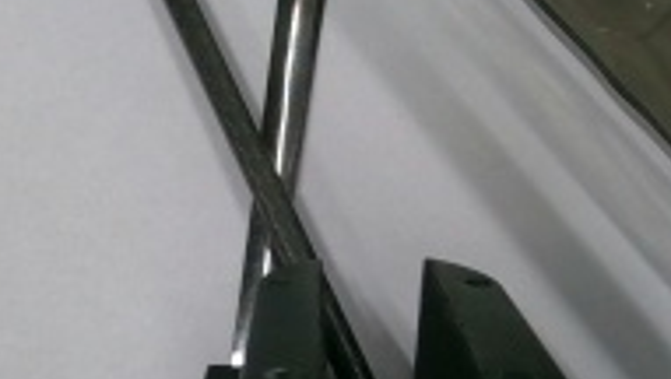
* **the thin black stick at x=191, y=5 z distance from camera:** 13.9 cm
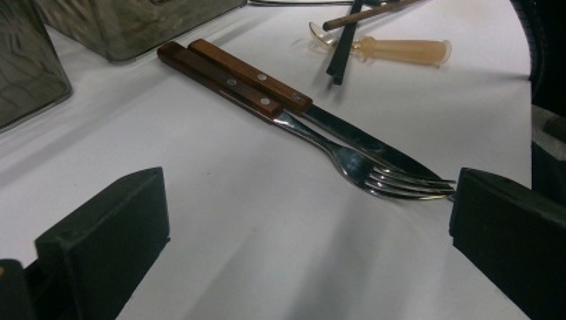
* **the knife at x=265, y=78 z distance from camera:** 19.9 cm
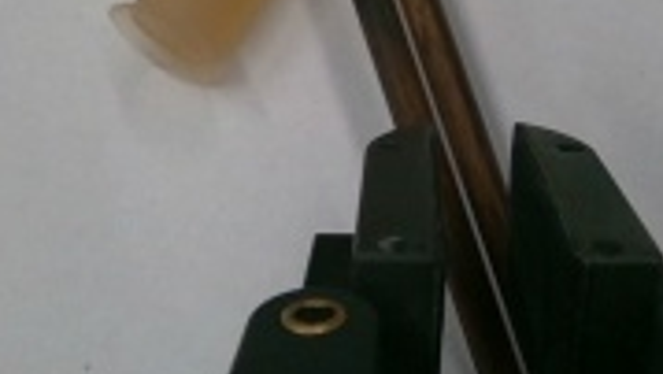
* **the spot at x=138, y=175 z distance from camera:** 14.0 cm
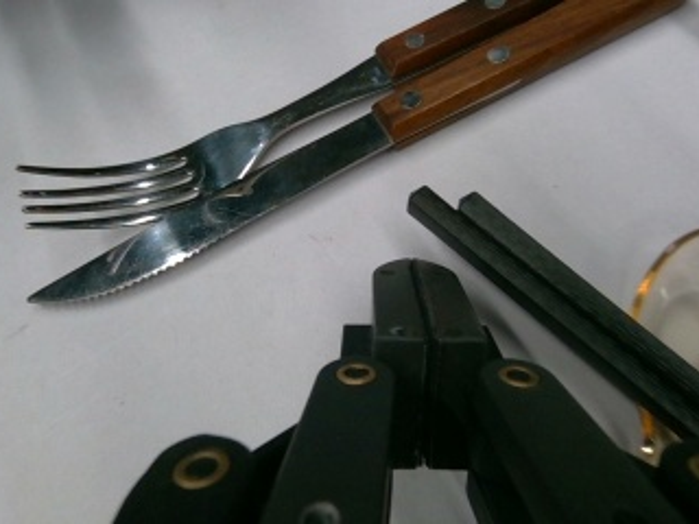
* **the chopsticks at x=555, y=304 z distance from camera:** 9.5 cm
